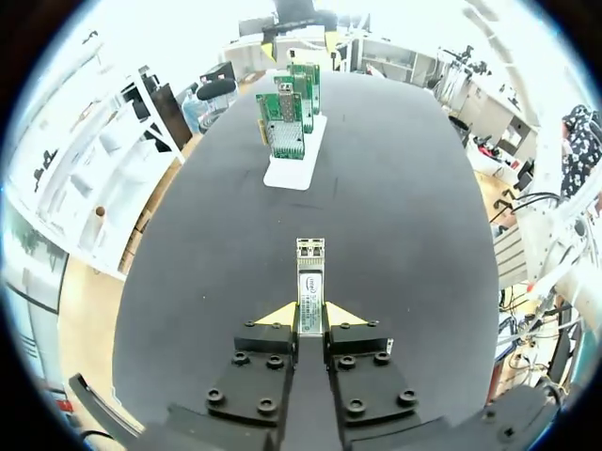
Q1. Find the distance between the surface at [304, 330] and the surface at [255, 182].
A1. 28.4 cm

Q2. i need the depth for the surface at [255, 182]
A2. 33.4 cm

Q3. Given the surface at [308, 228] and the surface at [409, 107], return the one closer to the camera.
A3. the surface at [308, 228]

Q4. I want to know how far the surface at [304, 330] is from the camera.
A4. 10.9 cm

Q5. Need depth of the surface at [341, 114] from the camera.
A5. 43.3 cm

